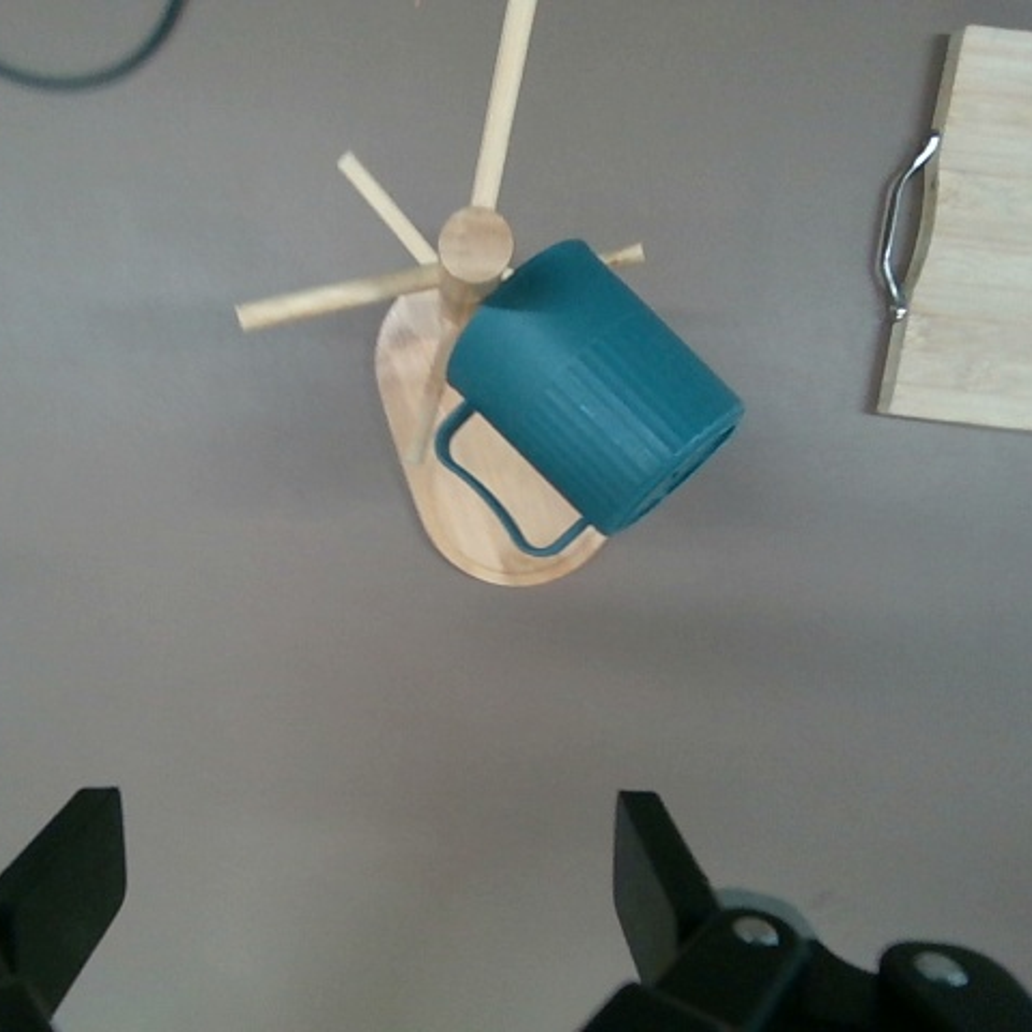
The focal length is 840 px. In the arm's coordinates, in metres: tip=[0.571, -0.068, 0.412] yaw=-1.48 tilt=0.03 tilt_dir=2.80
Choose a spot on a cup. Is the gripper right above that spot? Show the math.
Cup: at (598, 388)
Going straight down, the gripper lands at: (414, 546)
Offset right in the image ≈ 0.073 m
Offset up in the image ≈ 0.094 m
Image right, in the arm's axes = (cos(yaw), sin(yaw)) = (cos(-1.48), sin(-1.48)) = (0.091, -0.996)
Image up, in the arm's axes = (-sin(yaw), cos(yaw)) = (0.996, 0.091)
Move = offset right × image right + offset up × image up = 0.073 × (0.091, -0.996) + 0.094 × (0.996, 0.091) = (0.100, -0.064) m
New position = tip + move = (0.571, -0.068) + (0.100, -0.064) = (0.671, -0.132) m
Distance to move = √(0.100² + (-0.064)²) = 0.119 m
Lined up (within 0.02 m)? 0.119 ≥ 0.02, so no
